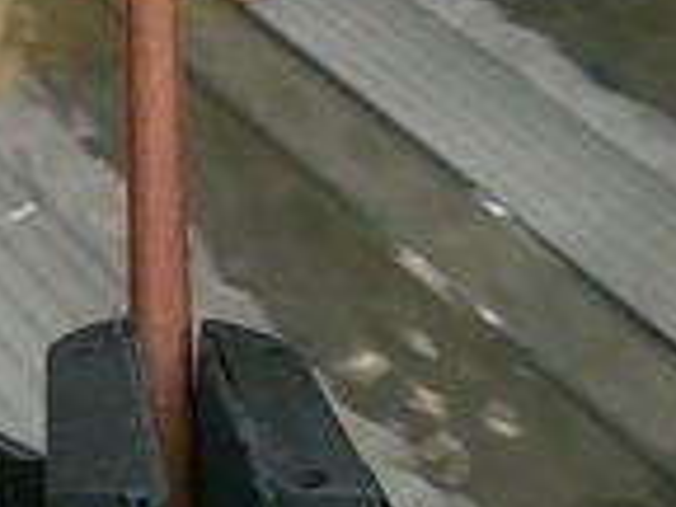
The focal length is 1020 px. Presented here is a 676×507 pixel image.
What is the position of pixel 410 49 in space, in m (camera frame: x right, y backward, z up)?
(0.022, -0.382, 0.071)

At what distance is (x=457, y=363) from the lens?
0.199 m

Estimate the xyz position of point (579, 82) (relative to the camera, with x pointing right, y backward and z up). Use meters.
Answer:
(0.076, -0.376, 0.056)

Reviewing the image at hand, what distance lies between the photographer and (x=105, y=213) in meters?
0.285

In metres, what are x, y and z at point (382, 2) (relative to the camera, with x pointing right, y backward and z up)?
(0.013, -0.398, 0.091)

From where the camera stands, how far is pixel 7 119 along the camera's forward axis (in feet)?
0.990

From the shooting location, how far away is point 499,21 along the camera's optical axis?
0.385 m

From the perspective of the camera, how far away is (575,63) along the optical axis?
1.232 feet

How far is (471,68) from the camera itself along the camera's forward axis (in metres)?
0.383

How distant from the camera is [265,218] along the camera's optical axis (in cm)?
22.1

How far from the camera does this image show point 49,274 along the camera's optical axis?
0.874 feet

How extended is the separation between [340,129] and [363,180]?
12mm

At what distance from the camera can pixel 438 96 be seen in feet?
1.204

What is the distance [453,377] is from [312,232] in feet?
0.131
